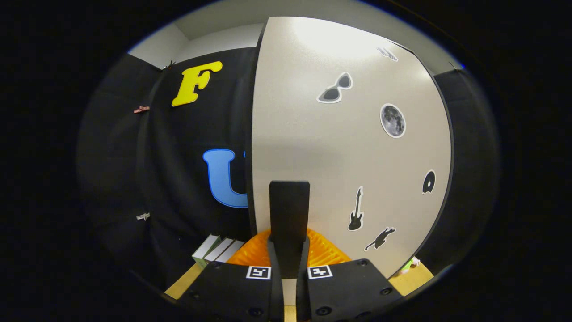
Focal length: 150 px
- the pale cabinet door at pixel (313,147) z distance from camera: 5.8 inches.
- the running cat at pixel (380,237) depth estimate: 6.5 inches.
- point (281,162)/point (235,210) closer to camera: Point (281,162).
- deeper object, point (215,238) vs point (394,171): Point (215,238).
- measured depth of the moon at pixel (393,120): 5.8 inches.
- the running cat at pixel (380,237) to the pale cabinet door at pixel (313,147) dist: 7.3 inches.
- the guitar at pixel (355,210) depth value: 6.2 inches.
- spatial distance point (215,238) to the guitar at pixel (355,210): 19.7 inches.
